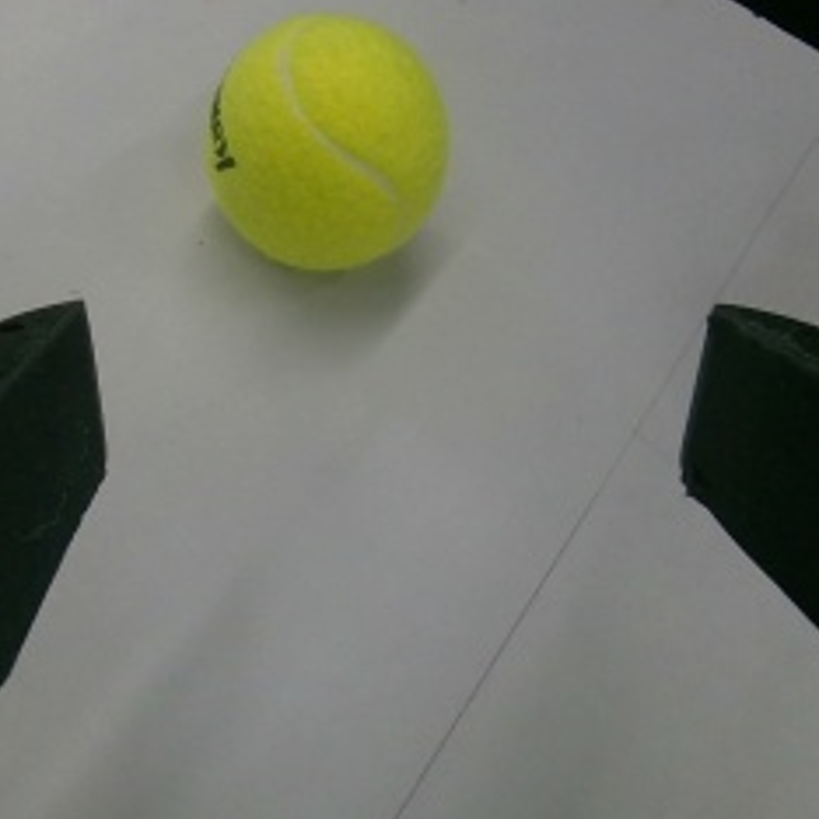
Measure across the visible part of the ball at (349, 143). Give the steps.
Physical size ≈ 6.3 cm
Edges: (208, 143), (449, 143)
Size in the image = 449 − 208 = 241 px
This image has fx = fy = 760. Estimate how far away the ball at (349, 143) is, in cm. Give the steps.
Distance from the camera = focal length × physical size / size in the image = 760 × 6.3 / 241 = 19.9 cm
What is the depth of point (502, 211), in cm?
25.9
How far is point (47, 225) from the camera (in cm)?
22.0
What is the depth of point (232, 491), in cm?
19.2
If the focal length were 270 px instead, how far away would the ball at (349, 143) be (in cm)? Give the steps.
Distance from the camera = focal length × physical size / size in the image = 270 × 6.3 / 241 = 7.1 cm
